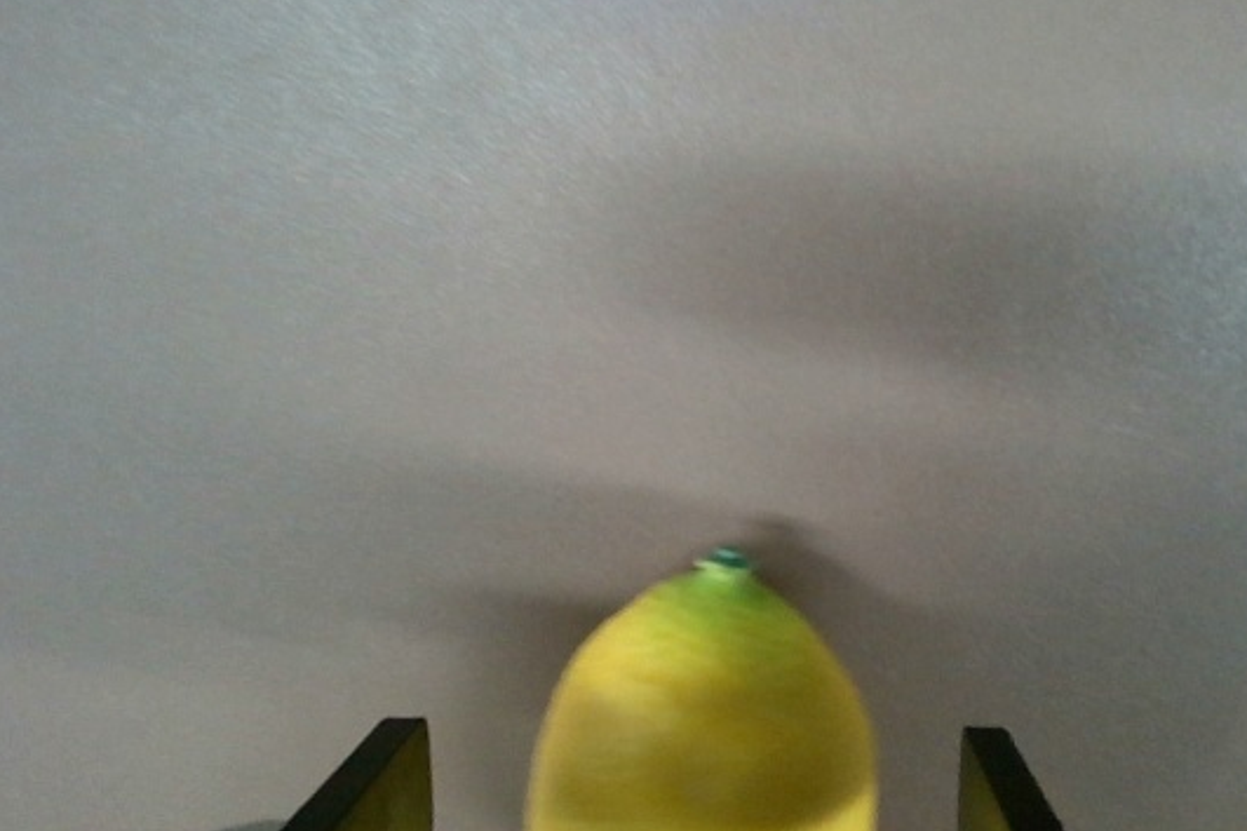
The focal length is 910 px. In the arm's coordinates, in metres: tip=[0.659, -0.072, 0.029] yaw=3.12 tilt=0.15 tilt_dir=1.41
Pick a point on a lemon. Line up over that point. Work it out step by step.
Lemon: pixel (700, 782)
Going straight down, the gripper lands at: (697, 771)
Error right in the image ≈ 0.003 m
Error up in the image ≈ 0.013 m
Image right, in the arm's axes = (cos(yaw), sin(yaw)) = (cos(3.12), sin(3.12)) = (-1.000, 0.022)
Image up, in the arm's axes = (-sin(yaw), cos(yaw)) = (-0.022, -1.000)
Move = error right × image right + error up × image up = 0.003 × (-1.000, 0.022) + 0.013 × (-0.022, -1.000) = (-0.003, -0.013) m
Target = tip + move = (0.659, -0.072) + (-0.003, -0.013) = (0.656, -0.085) m
Length of the move = √((-0.003)² + (-0.013)²) = 0.013 m
Lined up before the move (within 0.02 m)? 0.013 < 0.02, so yes
